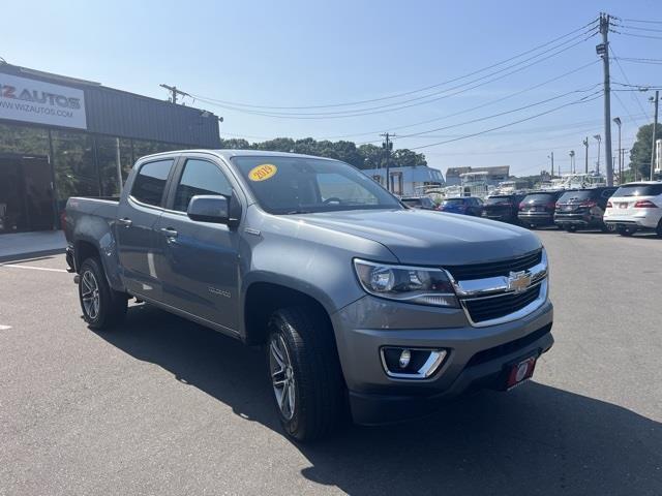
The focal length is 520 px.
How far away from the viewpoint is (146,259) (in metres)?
4.77

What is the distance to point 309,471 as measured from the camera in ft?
9.91

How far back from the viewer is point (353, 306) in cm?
283

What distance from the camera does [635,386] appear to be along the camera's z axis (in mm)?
4176

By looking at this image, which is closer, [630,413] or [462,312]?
[462,312]

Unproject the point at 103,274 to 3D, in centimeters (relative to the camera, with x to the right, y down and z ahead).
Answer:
(-244, 28, 560)

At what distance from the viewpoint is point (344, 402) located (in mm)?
3209

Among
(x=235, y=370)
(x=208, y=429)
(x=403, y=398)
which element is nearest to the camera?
(x=403, y=398)

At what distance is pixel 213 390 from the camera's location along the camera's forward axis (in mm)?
4242

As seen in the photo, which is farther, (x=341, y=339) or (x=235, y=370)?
(x=235, y=370)

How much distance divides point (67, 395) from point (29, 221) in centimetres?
1634

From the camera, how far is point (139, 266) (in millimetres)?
4906

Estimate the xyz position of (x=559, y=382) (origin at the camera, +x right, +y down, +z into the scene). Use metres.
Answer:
(1.87, 1.11, 4.28)

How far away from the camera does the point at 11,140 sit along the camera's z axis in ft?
56.2

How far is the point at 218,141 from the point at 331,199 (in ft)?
83.4

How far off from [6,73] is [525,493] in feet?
61.7

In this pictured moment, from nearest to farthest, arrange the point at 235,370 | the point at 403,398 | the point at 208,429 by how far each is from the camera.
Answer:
the point at 403,398, the point at 208,429, the point at 235,370

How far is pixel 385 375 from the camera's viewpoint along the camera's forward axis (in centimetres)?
278

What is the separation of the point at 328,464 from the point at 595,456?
1602mm

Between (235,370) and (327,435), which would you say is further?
(235,370)

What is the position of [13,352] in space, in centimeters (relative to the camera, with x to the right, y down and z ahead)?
(-317, 105, 522)

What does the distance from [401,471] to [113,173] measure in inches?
792

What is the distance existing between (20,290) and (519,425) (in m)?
8.13
